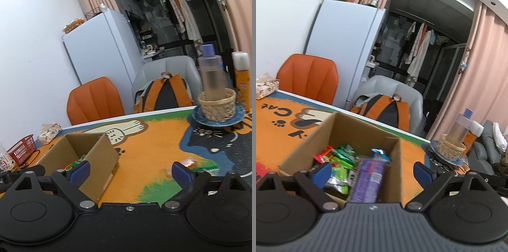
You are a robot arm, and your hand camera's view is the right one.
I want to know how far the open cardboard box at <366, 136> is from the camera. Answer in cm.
approx. 32.0 centimeters

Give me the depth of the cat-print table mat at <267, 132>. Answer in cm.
approx. 29.1 centimeters

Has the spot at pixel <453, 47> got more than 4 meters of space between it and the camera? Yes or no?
no

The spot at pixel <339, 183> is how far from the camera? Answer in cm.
approx. 20.9 centimeters

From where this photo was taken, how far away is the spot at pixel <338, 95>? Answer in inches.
approx. 44.8 inches

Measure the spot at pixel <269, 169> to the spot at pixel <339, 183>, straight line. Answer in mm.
approx. 152 millimeters

